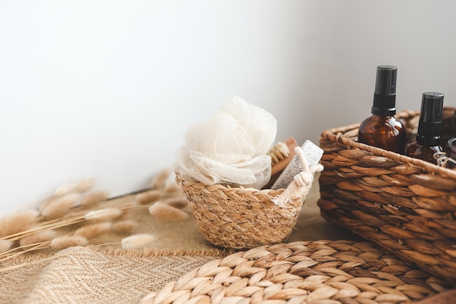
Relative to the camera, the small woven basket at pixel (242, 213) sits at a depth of 28.5 inches.
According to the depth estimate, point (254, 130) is 29.2 inches from the camera.
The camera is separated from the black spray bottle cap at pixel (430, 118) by 29.4 inches.
